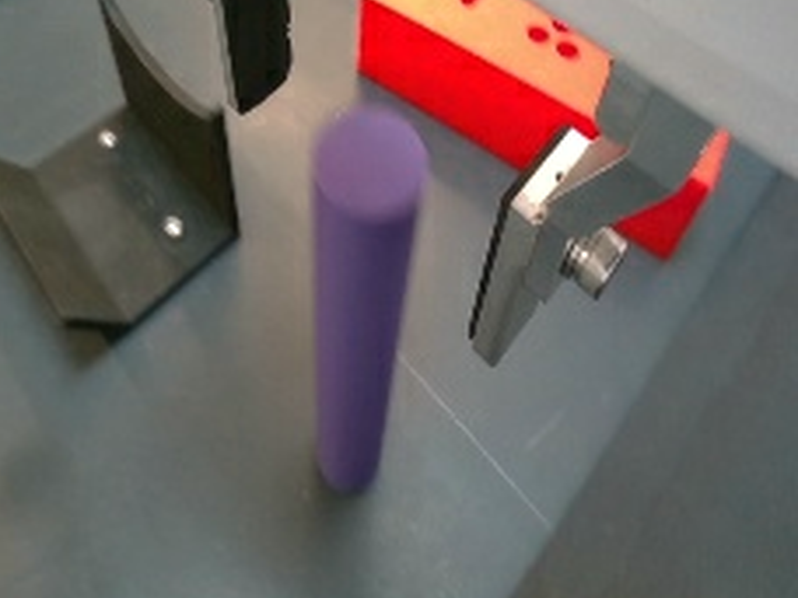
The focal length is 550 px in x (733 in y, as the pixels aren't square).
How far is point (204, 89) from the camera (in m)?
0.391
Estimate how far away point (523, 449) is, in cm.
27.6
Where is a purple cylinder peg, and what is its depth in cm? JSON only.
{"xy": [369, 169], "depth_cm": 15.0}
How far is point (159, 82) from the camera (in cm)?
30.7
